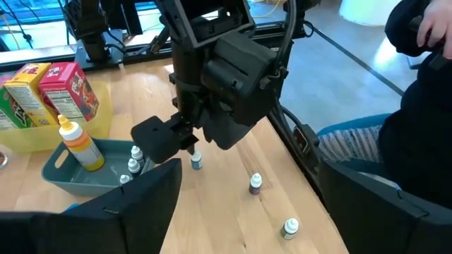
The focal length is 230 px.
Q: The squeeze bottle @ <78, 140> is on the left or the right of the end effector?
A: left
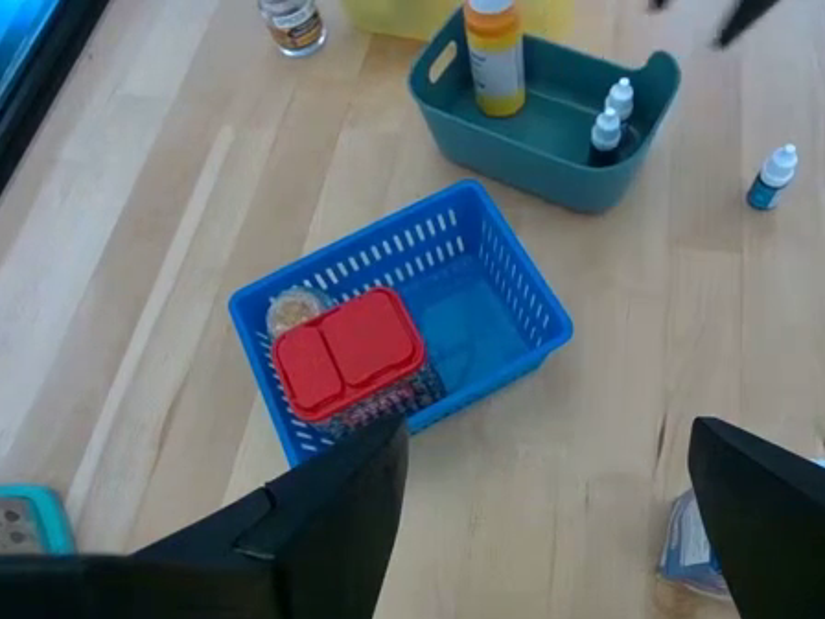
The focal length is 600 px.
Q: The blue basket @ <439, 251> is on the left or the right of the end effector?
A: left
